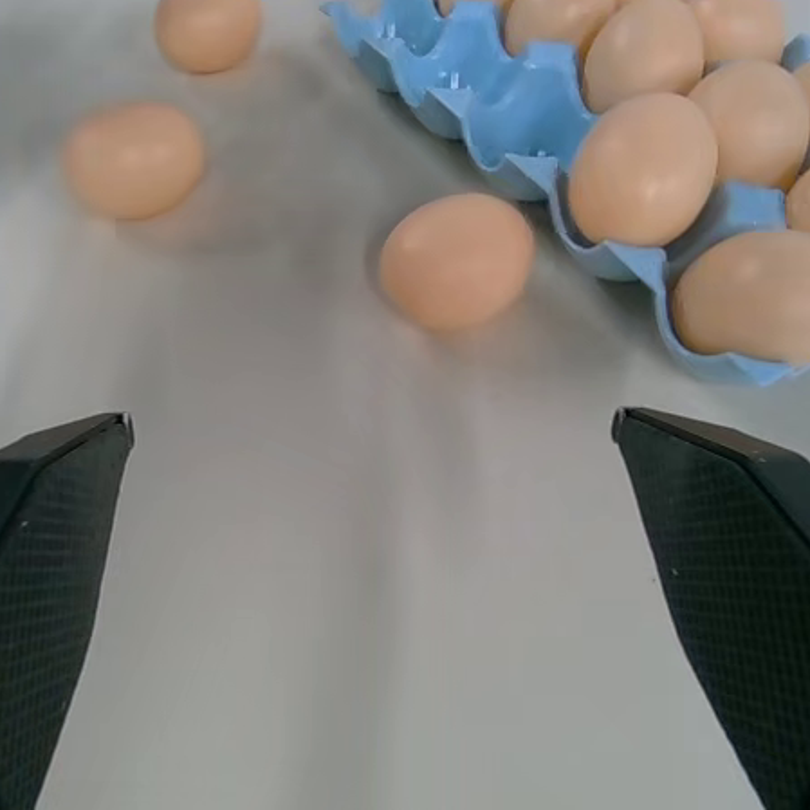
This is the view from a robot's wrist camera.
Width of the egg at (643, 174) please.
Roughly 0.042 metres.
